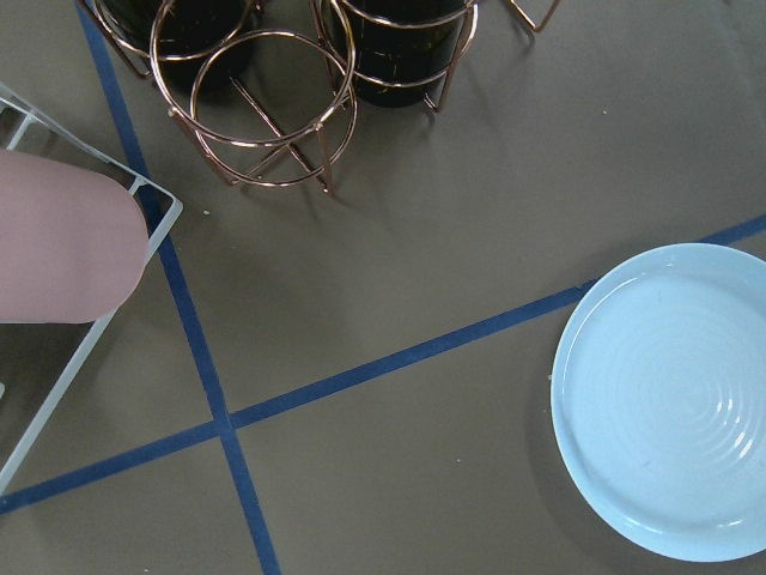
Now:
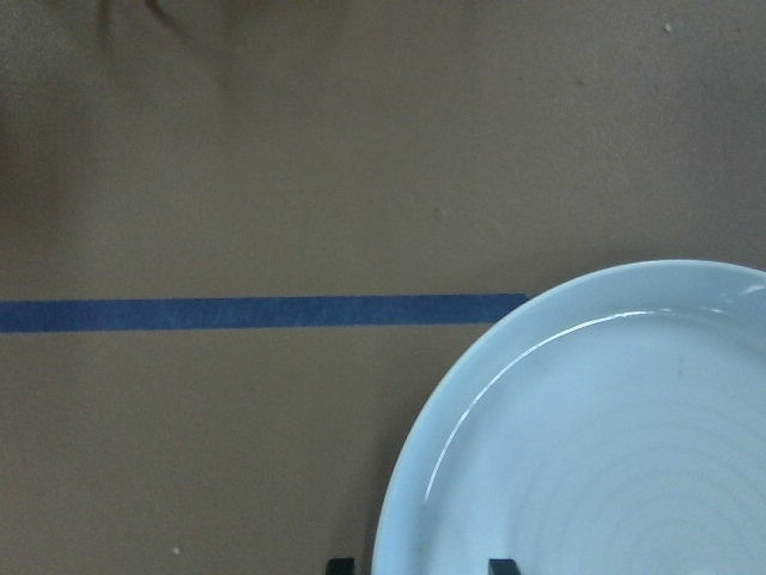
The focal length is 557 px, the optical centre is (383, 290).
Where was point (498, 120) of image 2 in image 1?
[533, 199]
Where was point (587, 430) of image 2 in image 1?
[624, 342]
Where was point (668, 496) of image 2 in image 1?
[670, 360]
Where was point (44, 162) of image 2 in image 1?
[319, 301]
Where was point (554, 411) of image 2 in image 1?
[607, 339]
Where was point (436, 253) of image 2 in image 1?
[526, 280]
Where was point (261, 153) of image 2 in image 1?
[422, 259]
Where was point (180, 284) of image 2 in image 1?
[410, 339]
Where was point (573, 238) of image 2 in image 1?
[590, 249]
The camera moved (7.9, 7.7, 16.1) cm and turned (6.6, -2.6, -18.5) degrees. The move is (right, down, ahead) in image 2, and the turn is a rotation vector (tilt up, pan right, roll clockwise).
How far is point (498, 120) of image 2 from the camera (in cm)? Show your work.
Match in image 1: (533, 199)
Lens distortion: small
Without the rotation = (533, 199) rotated by (-6.6, 2.6, 18.5) degrees = (570, 319)
Parallax in y = 319 - 120 = 199 px
Pixels from centre = 319 - 290 = 29 px
Depth = (focal length * move down - pixels from centre * move ahead) / parallax = (557 * 7.7 - 29 * 16.1) / 199 = (4288.9 - 466.9) / 199 = 3822 / 199 = 19.2 cm
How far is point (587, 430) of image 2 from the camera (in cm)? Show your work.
Match in image 1: (624, 342)
Lens distortion: small
Without the rotation = (624, 342) rotated by (-6.6, 2.6, 18.5) degrees = (620, 491)
Parallax in y = 491 - 430 = 61 px
Pixels from centre = 491 - 290 = 201 px
Depth = (focal length * move down - pixels from centre * move ahead) / parallax = (557 * 7.7 - 201 * 16.1) / 61 = (4288.9 - 3236.1) / 61 = 1052.8 / 61 = 17.3 cm
